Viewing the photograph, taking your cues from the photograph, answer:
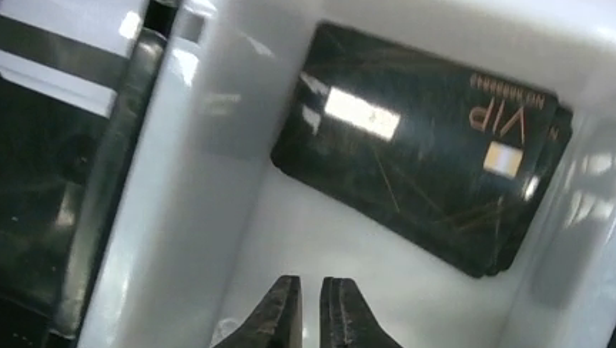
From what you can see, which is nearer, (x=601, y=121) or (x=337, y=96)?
(x=601, y=121)

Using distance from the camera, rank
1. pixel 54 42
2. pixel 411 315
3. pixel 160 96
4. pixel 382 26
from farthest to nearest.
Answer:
pixel 54 42
pixel 411 315
pixel 382 26
pixel 160 96

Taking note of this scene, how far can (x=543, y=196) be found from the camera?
200mm

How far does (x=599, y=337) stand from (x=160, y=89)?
11.8cm

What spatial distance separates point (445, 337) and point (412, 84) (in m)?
0.089

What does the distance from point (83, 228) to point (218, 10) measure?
0.213 ft

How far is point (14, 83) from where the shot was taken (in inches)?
9.84

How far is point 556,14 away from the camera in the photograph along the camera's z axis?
135mm

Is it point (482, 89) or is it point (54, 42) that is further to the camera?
point (54, 42)

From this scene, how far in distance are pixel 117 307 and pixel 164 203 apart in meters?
0.029

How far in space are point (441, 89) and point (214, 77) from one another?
82 mm

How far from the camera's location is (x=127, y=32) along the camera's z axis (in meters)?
0.231

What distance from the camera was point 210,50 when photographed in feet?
0.509

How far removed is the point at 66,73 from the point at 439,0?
152 millimetres

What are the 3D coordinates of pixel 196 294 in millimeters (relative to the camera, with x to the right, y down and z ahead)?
(-36, 39, 201)

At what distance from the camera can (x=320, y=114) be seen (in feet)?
0.715

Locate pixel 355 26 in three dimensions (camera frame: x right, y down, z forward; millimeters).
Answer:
(16, -49, 211)

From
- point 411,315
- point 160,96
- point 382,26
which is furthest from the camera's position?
point 411,315

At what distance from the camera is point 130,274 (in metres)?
0.157

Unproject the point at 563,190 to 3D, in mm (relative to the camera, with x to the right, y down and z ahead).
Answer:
(83, 5, 197)

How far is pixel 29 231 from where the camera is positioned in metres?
0.252

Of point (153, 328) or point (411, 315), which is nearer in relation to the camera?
point (153, 328)

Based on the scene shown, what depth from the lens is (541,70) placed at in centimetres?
17.1
